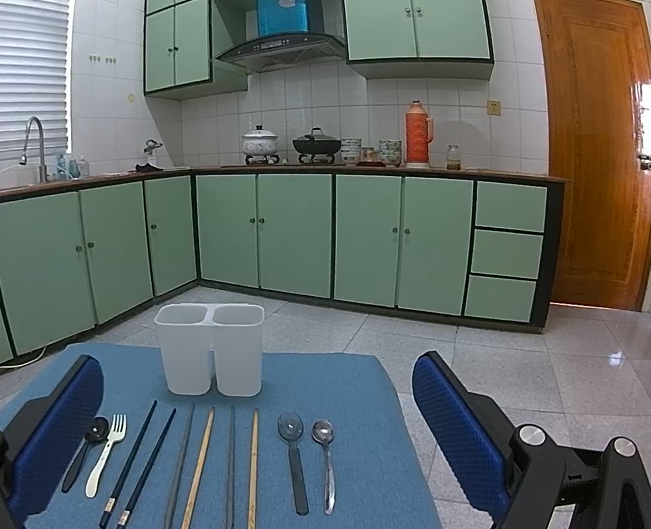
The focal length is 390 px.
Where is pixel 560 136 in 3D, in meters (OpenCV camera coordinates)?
(1.497, -0.746, 1.958)

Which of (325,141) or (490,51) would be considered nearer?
(490,51)

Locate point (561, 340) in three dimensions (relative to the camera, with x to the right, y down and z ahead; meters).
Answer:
(1.268, 0.403, 1.728)

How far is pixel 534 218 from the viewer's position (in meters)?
1.663

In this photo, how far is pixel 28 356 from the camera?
4.305ft

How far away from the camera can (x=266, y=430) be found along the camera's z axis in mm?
465

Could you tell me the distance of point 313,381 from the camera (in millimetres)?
584

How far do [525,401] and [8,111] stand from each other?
2.853 m

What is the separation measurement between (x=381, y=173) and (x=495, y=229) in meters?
0.637

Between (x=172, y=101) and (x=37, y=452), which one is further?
(x=172, y=101)

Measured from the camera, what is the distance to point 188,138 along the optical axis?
112.91 inches

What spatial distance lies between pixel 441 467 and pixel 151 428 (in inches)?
35.50

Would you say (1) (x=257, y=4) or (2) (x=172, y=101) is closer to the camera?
(1) (x=257, y=4)

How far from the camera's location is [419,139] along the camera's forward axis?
1.837 m

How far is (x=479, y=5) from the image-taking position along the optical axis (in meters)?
1.530

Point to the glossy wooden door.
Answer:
(597, 146)

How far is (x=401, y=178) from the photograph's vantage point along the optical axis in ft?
6.071

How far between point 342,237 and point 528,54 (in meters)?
1.663
